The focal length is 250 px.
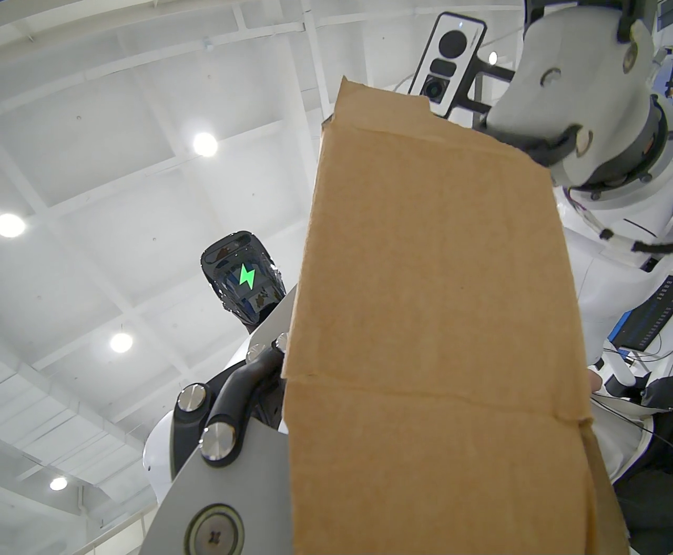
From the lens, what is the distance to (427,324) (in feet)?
0.207

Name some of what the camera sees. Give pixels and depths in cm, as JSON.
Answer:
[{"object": "panel", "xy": [436, 316], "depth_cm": 6.4}]

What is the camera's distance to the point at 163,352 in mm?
3364

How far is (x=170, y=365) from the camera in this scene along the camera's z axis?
138.29 inches

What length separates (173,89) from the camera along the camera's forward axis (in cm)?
239.1

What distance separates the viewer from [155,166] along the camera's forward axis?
2.559m

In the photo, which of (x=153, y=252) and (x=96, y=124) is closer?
(x=96, y=124)

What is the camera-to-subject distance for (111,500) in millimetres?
4123

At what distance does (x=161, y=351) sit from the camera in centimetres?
335.2

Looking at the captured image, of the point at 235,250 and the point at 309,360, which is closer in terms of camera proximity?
the point at 309,360

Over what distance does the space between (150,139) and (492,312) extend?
327.5 centimetres

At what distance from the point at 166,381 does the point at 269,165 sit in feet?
10.945

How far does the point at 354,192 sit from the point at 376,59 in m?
3.893

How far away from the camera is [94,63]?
2.064m

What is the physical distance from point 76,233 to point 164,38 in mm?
2108

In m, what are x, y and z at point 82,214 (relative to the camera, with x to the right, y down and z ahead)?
(-2.466, -0.558, 2.460)

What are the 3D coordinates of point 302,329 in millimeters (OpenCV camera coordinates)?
(-6, 15, 63)

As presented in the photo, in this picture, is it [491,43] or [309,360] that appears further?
[491,43]
